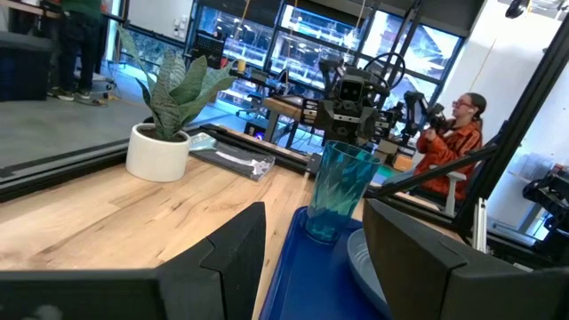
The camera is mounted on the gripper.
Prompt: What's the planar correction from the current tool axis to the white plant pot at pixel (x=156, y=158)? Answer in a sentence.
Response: Move 23.0 cm left and 10.2 cm down.

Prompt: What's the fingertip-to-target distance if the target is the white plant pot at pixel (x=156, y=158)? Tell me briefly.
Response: 43.7 cm from the fingertips.

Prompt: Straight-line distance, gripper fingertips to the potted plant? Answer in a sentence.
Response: Distance is 42.5 cm.

